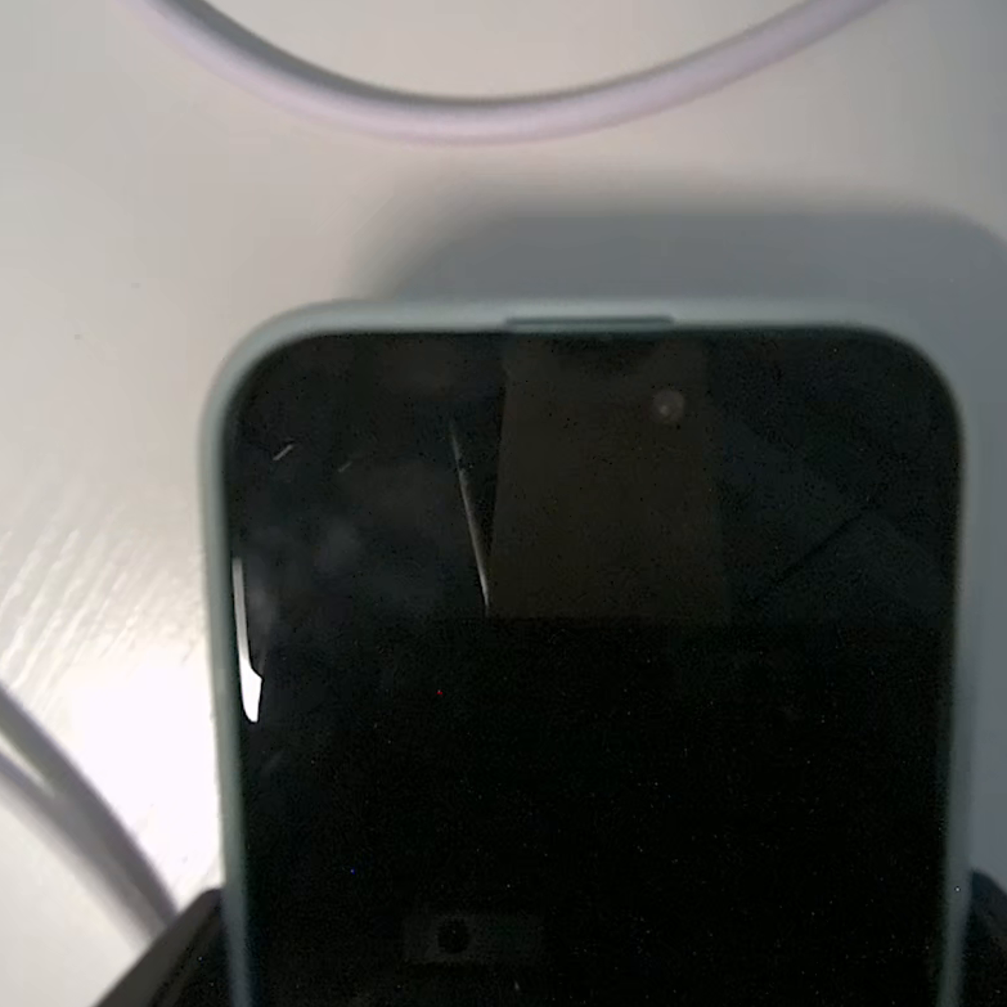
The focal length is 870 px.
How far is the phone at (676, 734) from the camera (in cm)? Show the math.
Actual size ≈ 7.0 cm
Edges: (219, 734), (957, 734)
Apparent size = 957 - 219 = 738 px
Depth = focal length * actual size / apparent size = 870 * 7.0 / 738 = 8.3 cm
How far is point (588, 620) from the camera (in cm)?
8.2
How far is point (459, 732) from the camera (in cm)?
8.2
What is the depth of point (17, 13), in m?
0.102
